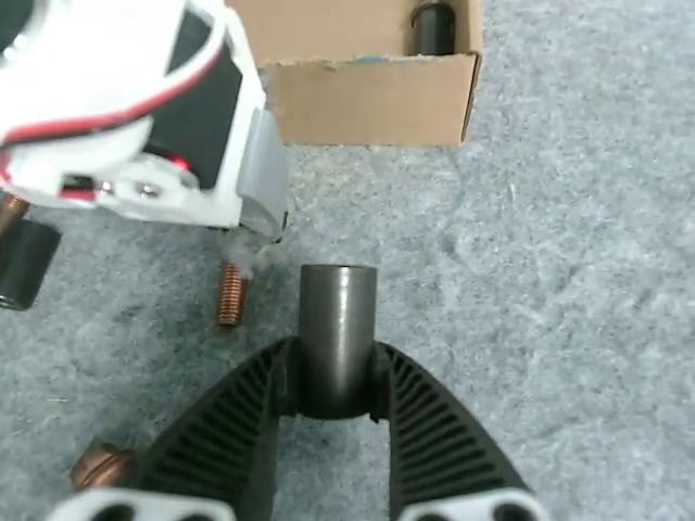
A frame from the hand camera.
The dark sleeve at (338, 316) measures 1.8 cm across.
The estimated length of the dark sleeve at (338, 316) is 3.4 cm.
